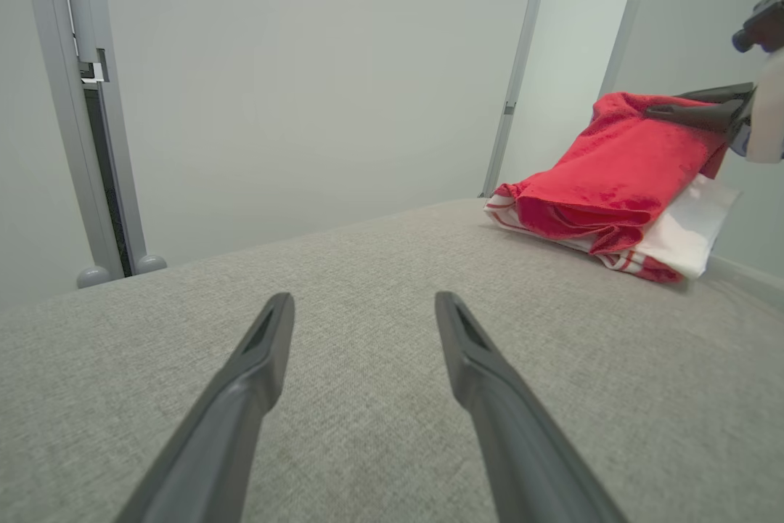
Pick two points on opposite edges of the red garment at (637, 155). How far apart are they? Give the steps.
Physical size ≈ 18.7 cm
Opposite edges: (543, 236), (699, 102)
Apparent size = sqrt((699 - 543)^2 + (236 - 102)^2) = 206 px
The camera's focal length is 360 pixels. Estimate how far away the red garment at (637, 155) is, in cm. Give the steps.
Distance from the camera = focal length * physical size / apparent size = 360 * 18.7 / 206 = 32.7 cm
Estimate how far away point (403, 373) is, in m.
0.16
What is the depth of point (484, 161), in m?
1.06
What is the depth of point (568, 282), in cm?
25.5
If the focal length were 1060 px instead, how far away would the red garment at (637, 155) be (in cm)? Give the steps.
Distance from the camera = focal length * physical size / apparent size = 1060 * 18.7 / 206 = 96.2 cm
